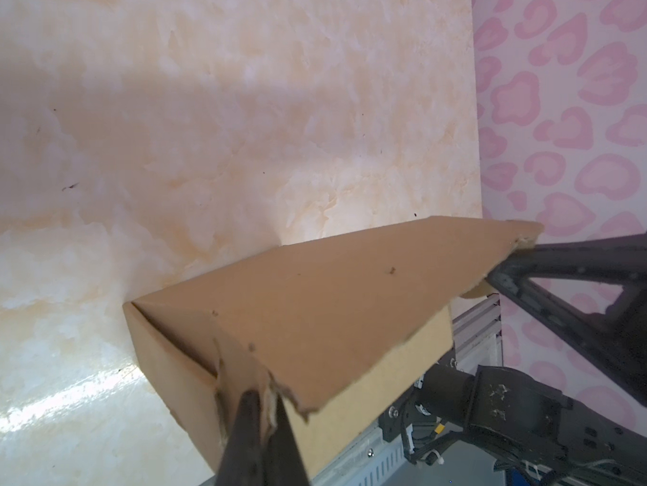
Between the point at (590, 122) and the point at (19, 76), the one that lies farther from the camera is the point at (590, 122).
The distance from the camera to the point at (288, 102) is 319 mm.
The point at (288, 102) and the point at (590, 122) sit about 560 mm from each other.
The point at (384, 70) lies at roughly 440 mm from the camera.
